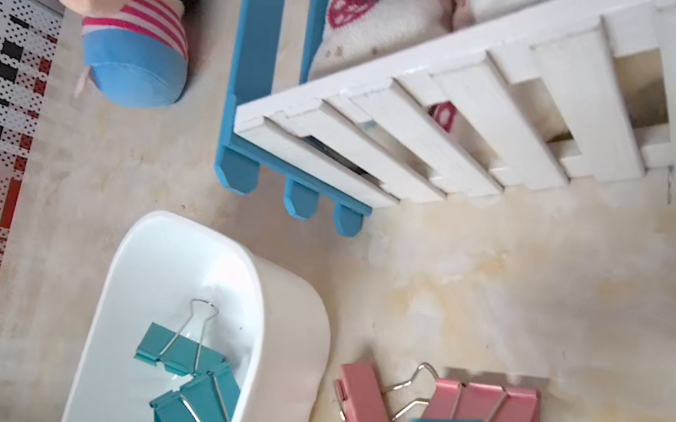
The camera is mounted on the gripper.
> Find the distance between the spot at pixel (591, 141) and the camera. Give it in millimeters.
about 169 mm
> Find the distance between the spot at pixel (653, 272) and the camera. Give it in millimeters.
about 175 mm
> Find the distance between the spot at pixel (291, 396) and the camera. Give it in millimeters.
about 242 mm
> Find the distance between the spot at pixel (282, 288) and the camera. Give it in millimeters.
about 242 mm
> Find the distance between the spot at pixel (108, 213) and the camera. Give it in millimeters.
about 512 mm
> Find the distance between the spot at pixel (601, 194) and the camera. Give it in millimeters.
about 199 mm
